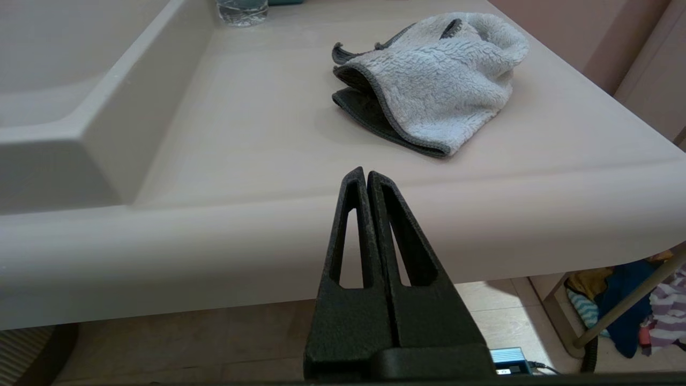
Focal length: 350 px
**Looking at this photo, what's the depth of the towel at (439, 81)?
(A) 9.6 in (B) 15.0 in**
(A) 9.6 in

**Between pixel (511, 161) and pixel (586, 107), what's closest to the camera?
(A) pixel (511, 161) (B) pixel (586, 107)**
(A) pixel (511, 161)

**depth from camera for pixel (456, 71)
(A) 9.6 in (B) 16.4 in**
(A) 9.6 in

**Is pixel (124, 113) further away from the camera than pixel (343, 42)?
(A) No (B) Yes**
(A) No

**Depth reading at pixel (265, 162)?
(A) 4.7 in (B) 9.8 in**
(B) 9.8 in

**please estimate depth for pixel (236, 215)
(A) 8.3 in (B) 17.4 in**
(A) 8.3 in

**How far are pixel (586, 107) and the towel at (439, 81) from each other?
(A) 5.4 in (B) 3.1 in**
(A) 5.4 in

